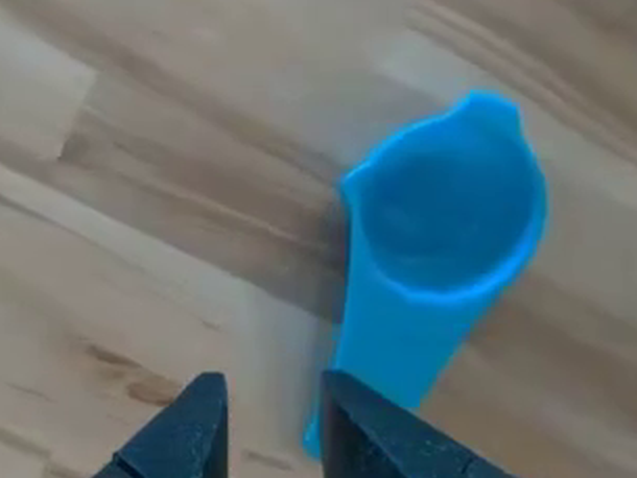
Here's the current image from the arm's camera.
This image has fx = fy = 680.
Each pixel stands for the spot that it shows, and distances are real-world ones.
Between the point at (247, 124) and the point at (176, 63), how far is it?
Roughly 3.2 centimetres in a straight line.
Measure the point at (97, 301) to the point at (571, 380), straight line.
Close to 18.2 centimetres.
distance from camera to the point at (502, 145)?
Around 22.4 centimetres.
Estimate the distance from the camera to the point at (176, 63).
About 23.5 centimetres from the camera.
